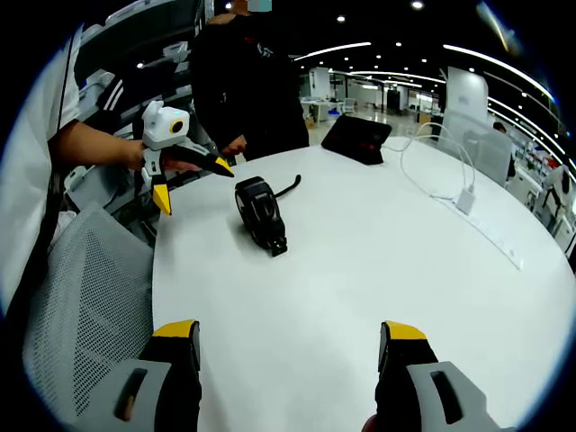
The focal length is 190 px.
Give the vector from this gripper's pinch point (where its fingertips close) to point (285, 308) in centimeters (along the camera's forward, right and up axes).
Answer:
(7.4, -1.0, -2.6)

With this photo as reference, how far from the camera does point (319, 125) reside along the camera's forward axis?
380.8 centimetres

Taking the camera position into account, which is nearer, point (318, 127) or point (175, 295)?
point (175, 295)

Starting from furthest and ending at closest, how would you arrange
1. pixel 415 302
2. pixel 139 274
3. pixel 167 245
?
pixel 167 245, pixel 139 274, pixel 415 302

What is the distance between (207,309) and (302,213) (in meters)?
0.217

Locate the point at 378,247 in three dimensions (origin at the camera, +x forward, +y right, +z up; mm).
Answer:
(255, 127, -27)

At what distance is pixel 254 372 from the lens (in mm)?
144

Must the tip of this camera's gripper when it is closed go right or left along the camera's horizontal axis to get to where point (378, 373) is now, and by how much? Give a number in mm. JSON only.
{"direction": "right", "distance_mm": 80}

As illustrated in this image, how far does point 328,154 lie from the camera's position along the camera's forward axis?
558 mm

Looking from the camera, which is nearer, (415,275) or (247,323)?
(247,323)

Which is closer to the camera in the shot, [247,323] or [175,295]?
[247,323]

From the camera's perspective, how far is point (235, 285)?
8.95 inches

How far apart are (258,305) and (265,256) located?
75mm

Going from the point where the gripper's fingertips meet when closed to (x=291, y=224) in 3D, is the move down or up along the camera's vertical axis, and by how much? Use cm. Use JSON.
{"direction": "up", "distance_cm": 6.9}

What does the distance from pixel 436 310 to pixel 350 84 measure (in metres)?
6.116

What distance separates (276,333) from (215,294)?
0.306 feet

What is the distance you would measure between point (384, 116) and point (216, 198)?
212.38 inches

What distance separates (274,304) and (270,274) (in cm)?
4.4

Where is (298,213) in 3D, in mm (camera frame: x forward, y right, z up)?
(332, 13, 27)

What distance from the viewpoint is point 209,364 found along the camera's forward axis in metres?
0.148

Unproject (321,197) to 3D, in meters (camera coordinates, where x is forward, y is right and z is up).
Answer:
(0.365, 0.060, 0.062)

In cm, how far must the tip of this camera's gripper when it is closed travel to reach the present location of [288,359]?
7.1

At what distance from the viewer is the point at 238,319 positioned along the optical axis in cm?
19.1

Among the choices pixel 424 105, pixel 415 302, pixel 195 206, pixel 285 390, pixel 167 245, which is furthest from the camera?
pixel 424 105

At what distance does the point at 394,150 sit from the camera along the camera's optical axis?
23.05 inches

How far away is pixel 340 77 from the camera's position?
13.568 ft

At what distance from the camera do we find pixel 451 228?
0.875 ft
